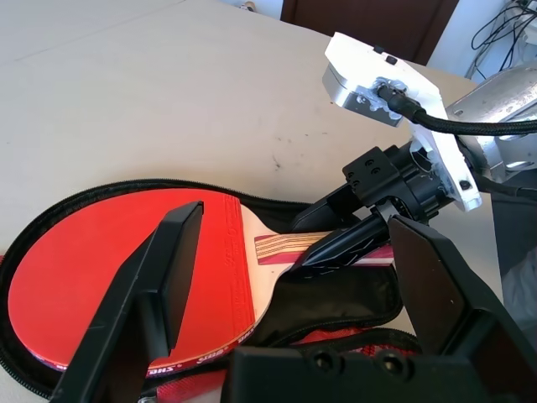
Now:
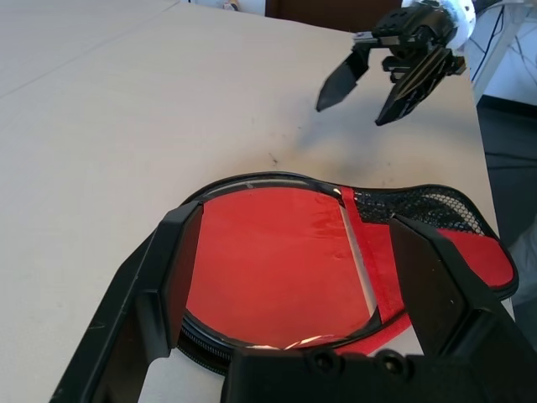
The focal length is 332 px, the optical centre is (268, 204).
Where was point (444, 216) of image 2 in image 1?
hidden
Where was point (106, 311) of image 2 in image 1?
on the gripper
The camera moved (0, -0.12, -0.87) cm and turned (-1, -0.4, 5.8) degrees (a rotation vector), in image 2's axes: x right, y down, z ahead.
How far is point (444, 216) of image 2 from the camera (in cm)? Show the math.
Same point in image 1: hidden, so can't triangulate
Depth by eye ≈ 29.8 cm
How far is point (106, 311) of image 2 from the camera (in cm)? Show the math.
Same point in image 1: it moves with the camera, so can't triangulate
Depth by eye ≈ 7.1 cm
